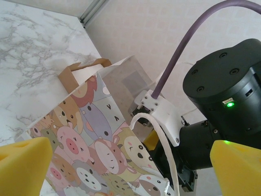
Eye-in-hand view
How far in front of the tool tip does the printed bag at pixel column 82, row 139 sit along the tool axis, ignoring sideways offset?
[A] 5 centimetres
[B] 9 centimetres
B
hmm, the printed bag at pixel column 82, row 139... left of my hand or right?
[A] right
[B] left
B
